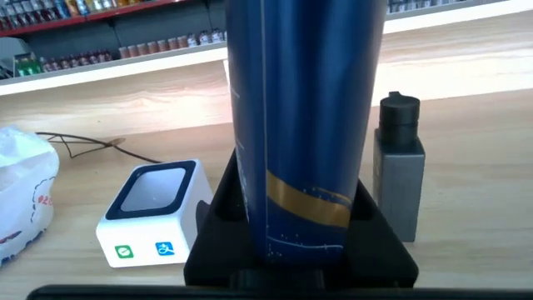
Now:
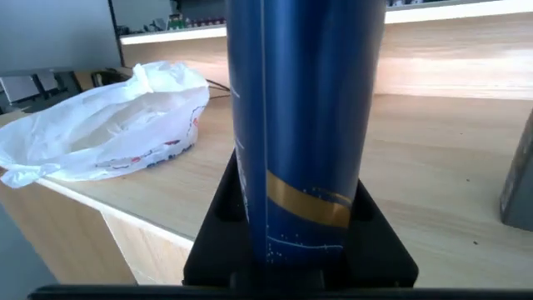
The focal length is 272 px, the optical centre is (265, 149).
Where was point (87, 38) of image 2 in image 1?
out of view
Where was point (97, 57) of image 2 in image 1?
out of view
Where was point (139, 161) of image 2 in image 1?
out of view
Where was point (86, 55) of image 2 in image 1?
out of view
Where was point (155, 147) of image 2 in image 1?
out of view
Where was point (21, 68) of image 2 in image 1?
out of view
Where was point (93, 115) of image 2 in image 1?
out of view
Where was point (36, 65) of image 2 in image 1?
out of view
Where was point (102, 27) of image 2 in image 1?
out of view
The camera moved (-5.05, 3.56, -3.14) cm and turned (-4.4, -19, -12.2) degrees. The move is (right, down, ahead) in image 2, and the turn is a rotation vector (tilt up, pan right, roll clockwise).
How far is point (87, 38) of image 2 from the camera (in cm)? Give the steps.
Same point in image 1: out of view, so can't triangulate
Estimated depth ~ 72.6 cm
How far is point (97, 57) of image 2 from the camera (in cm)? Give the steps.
Same point in image 1: out of view, so can't triangulate
Estimated depth ~ 73.6 cm
